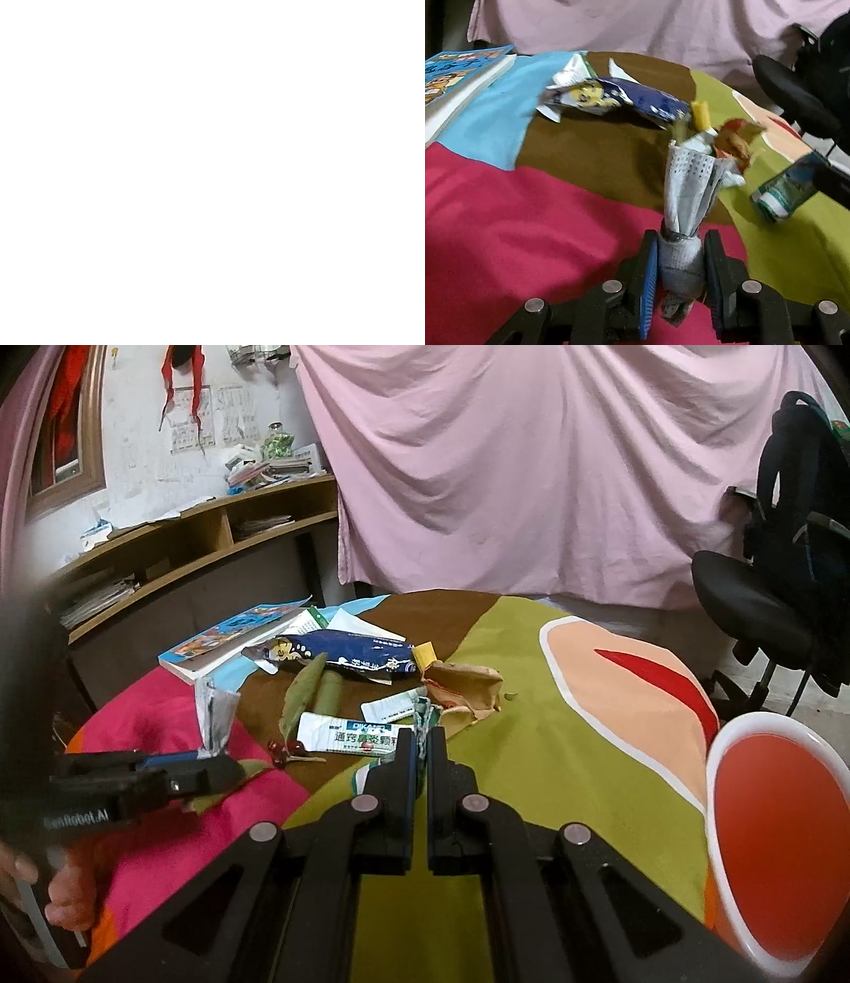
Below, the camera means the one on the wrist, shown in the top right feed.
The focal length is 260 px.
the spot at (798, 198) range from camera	16.1 cm
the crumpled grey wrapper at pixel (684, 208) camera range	11.8 cm
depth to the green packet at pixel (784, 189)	16.6 cm
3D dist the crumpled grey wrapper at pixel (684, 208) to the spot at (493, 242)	9.7 cm
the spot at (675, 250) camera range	10.5 cm
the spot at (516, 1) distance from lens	72.4 cm
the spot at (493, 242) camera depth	11.2 cm
